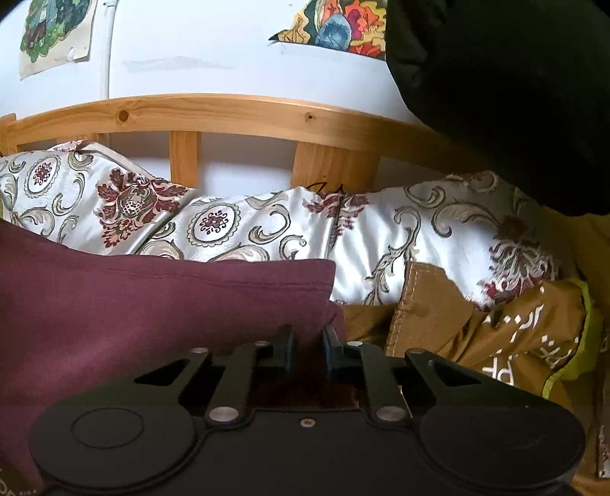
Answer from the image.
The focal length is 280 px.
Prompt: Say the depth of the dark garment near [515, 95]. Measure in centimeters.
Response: 10.5 centimeters.

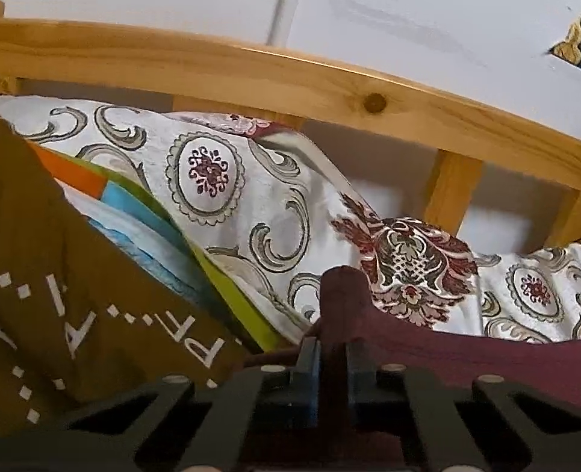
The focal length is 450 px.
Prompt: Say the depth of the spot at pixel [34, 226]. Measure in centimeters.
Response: 15.3 centimeters.

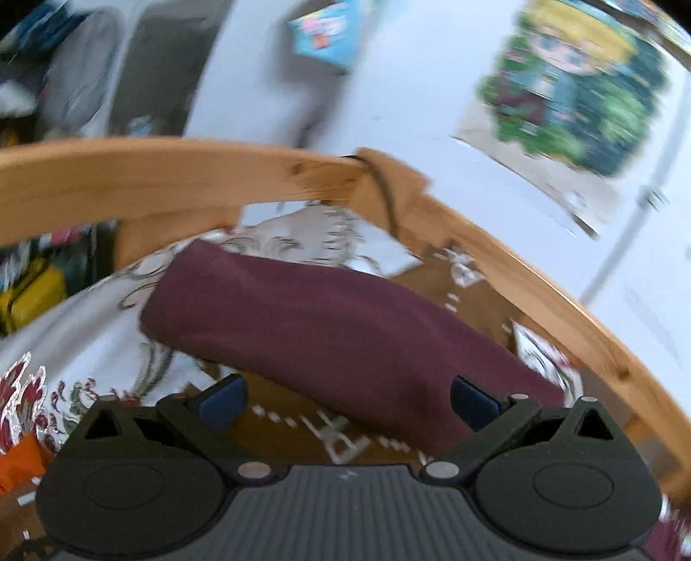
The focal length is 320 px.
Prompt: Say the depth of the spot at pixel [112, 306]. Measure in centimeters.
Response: 15.1 centimeters.

